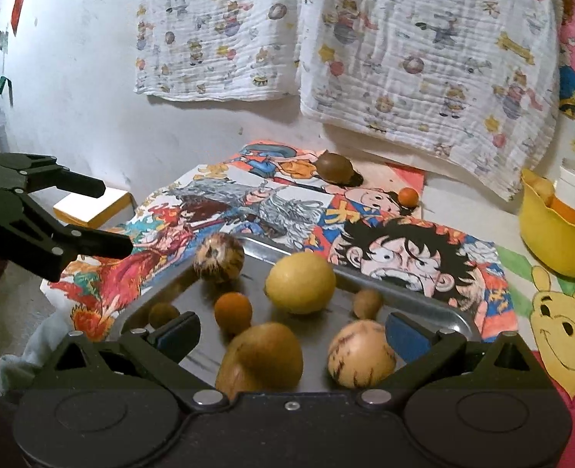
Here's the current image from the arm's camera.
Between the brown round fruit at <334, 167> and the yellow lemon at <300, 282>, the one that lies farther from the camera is the brown round fruit.
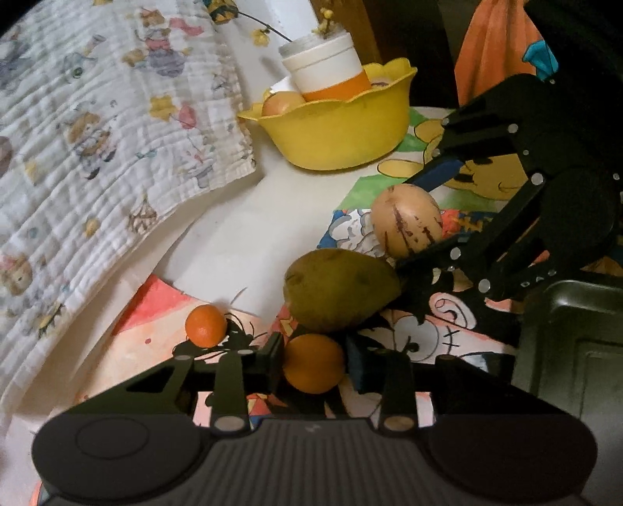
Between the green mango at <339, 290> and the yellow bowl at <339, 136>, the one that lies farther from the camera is the yellow bowl.
